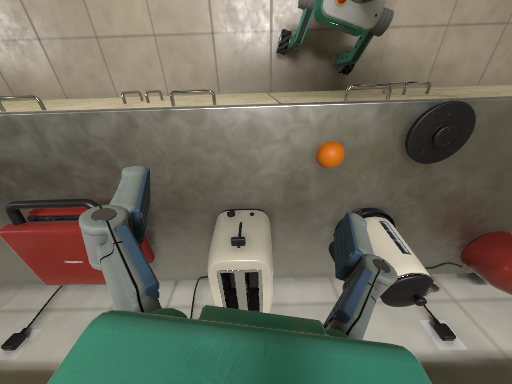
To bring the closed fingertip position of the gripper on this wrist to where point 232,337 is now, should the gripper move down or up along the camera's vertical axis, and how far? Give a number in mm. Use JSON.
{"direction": "down", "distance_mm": 20}

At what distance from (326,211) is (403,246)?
203 millimetres

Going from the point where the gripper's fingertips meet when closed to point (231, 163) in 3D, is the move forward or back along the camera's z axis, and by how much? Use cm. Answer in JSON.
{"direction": "forward", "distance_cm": 38.1}

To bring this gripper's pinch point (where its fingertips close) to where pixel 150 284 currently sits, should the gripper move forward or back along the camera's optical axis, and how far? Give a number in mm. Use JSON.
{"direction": "back", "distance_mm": 70}

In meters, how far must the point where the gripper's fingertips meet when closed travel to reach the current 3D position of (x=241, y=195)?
0.432

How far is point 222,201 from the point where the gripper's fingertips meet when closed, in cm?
45.1

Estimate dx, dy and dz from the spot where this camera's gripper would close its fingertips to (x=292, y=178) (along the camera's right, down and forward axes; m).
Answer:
(0.105, -0.046, 0.404)

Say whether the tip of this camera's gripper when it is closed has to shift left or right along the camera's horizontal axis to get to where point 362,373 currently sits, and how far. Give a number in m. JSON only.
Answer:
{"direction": "right", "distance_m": 0.024}

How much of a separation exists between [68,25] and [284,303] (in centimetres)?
178.0

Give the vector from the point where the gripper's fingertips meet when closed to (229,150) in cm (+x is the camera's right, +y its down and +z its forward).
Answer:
(-6.5, -11.6, 36.3)

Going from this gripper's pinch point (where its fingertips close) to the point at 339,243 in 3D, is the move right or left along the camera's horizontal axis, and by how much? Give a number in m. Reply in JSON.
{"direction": "right", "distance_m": 0.055}

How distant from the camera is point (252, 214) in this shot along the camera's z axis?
53.8 centimetres

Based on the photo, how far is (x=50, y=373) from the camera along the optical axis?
516 millimetres

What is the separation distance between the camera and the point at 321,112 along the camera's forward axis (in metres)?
0.446

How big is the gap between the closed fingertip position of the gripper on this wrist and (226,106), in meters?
0.382

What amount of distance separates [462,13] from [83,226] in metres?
1.828

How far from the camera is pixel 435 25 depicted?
3.488ft

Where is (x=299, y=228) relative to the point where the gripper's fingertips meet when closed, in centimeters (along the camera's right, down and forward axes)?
(14.6, 11.1, 49.5)

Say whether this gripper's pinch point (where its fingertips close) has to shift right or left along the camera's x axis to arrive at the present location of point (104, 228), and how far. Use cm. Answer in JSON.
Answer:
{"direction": "left", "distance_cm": 5.1}

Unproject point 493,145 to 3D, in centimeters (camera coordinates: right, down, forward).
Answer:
(61.1, -12.0, 48.8)
